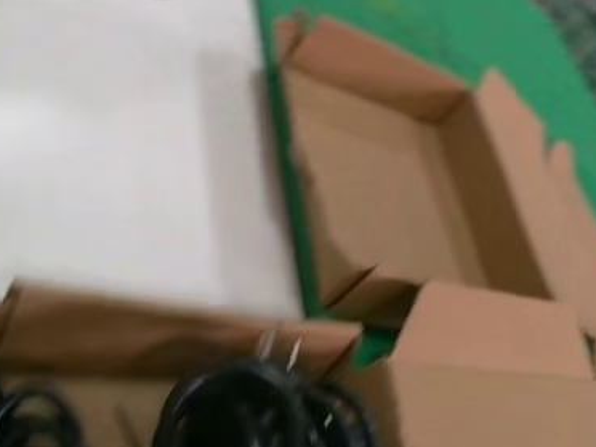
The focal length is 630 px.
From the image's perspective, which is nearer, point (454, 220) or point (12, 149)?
point (12, 149)

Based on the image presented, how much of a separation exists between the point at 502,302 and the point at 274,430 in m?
0.195

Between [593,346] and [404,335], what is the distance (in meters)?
0.175

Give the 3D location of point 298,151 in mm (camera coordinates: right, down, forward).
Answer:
(1, -47, 409)

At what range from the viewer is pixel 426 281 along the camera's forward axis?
1.241ft

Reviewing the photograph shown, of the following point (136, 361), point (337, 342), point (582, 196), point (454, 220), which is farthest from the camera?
point (582, 196)

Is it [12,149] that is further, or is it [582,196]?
[582,196]

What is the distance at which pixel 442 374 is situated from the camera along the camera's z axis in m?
0.353

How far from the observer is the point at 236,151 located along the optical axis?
17.70 inches

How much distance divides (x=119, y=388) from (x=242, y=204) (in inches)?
6.33

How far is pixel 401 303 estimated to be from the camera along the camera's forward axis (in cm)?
38.9

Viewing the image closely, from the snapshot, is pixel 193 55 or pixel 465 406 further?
pixel 193 55

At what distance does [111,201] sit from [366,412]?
0.616 ft

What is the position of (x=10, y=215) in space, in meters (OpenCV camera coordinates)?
(-0.149, -0.004, 0.328)

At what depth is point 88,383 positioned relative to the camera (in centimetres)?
29.2

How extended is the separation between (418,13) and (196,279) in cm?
52.8

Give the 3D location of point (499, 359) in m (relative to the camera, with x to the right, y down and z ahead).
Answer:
(0.122, 0.083, 0.377)

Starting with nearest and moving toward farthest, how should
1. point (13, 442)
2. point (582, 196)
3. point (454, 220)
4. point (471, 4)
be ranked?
1. point (13, 442)
2. point (454, 220)
3. point (582, 196)
4. point (471, 4)

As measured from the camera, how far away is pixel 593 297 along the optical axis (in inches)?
20.99

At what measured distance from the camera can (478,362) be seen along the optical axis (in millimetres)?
369

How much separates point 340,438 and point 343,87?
345 mm

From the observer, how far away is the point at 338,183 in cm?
48.0

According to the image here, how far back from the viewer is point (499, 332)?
38.4 centimetres
